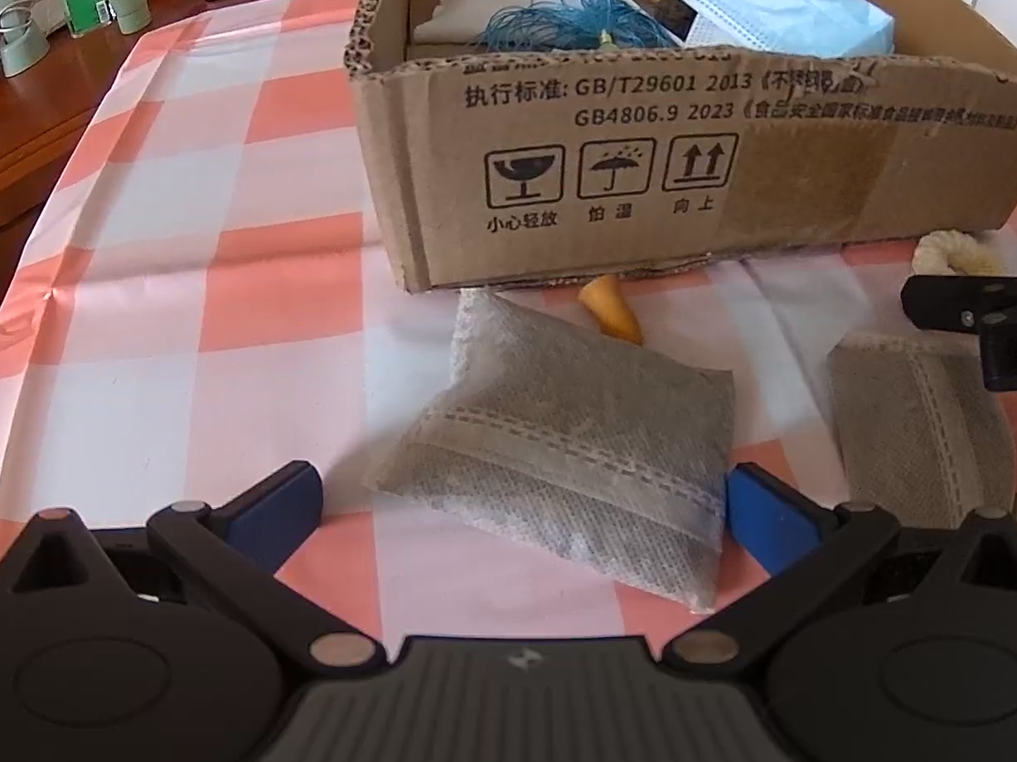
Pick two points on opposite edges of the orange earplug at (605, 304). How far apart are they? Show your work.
Real span ≈ 2.0 cm
Edge pixels: (594, 279), (621, 339)
Span in pixels = √((621 − 594)² + (339 − 279)²) = 66 px
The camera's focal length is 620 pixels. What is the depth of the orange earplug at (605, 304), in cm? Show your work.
Depth = focal length × real span ÷ span in pixels = 620 × 2.0 ÷ 66 = 18.8 cm
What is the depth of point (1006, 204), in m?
0.193
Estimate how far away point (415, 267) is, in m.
0.174
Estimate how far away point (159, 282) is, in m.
0.191
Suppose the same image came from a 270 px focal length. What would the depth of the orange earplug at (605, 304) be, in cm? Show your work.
Depth = focal length × real span ÷ span in pixels = 270 × 2.0 ÷ 66 = 8.2 cm
